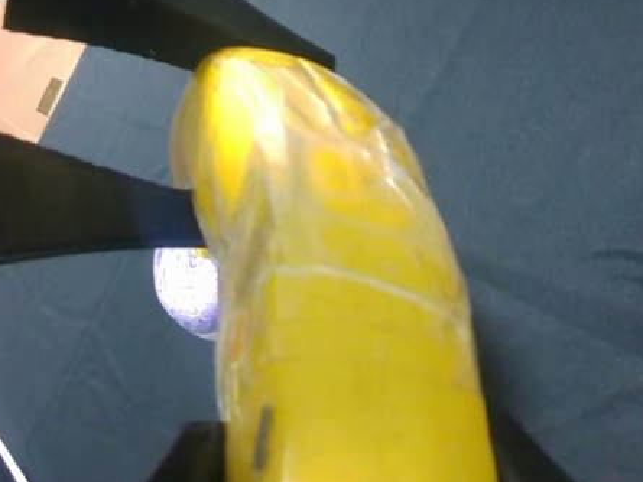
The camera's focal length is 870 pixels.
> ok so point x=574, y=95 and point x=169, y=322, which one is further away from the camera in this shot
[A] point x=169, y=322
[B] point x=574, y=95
A
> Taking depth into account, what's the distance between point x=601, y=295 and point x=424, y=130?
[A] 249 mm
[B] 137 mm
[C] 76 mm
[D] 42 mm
B
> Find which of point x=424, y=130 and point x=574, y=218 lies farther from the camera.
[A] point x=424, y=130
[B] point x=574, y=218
A
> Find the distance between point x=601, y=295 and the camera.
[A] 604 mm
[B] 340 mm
B
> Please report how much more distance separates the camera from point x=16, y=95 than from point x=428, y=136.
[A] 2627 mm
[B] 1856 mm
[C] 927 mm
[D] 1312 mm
A
